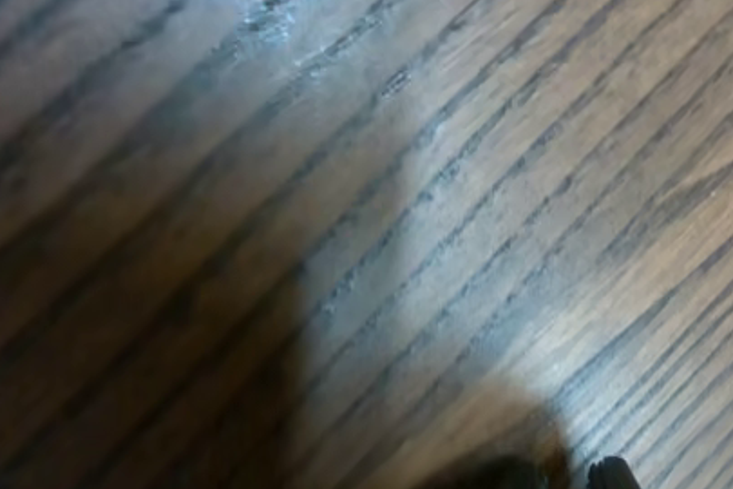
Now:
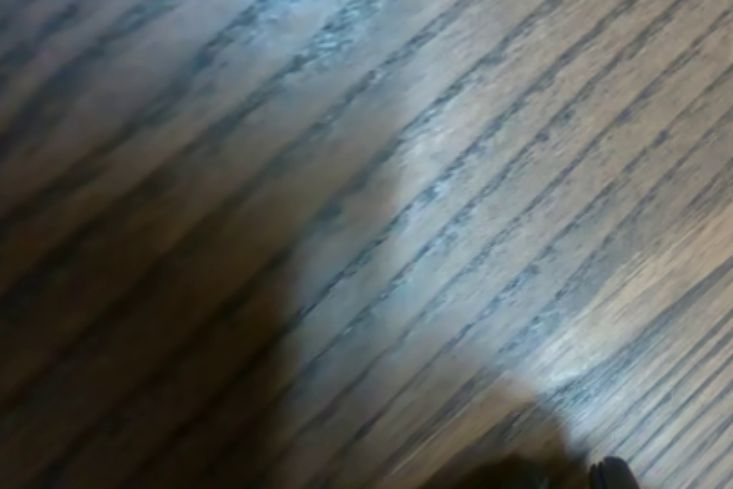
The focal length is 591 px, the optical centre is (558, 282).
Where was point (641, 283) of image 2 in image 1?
[555, 337]
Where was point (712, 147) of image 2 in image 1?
[626, 188]
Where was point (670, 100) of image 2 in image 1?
[574, 144]
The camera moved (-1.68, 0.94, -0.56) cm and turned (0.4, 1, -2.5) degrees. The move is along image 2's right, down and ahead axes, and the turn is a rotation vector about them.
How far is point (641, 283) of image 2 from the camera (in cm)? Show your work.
In image 1: (555, 337)
Lens distortion: small
With the camera's turn undone = (555, 337) rotated by (-0.4, -1, 2.5) degrees = (542, 341)
Shift in x = 542 - 641 = -99 px
Pixels from centre = 542 - 558 = -16 px
Depth = (focal length * move right - pixels from centre * move ahead) / shift = (591 * (-1.68) - (-16) * (-0.56)) / (-99) = (-992.88 - 8.96) / (-99) = -1001.84 / (-99) = 10.1 cm
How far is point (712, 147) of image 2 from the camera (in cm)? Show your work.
In image 1: (626, 188)
Lens distortion: small
With the camera's turn undone = (626, 188) rotated by (-0.4, -1, 2.5) degrees = (619, 195)
Shift in x = 619 - 712 = -93 px
Pixels from centre = 619 - 558 = 61 px
Depth = (focal length * move right - pixels from centre * move ahead) / shift = (591 * (-1.68) - 61 * (-0.56)) / (-93) = (-992.88 - (-34.16)) / (-93) = -958.72 / (-93) = 10.3 cm
